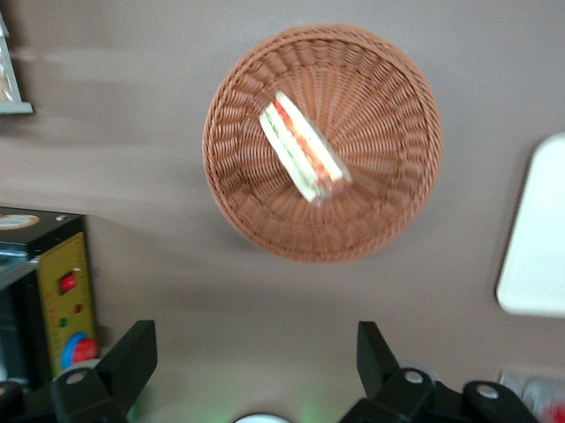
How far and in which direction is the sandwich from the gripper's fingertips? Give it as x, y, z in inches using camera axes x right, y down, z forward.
1.2, -4.6, 8.5
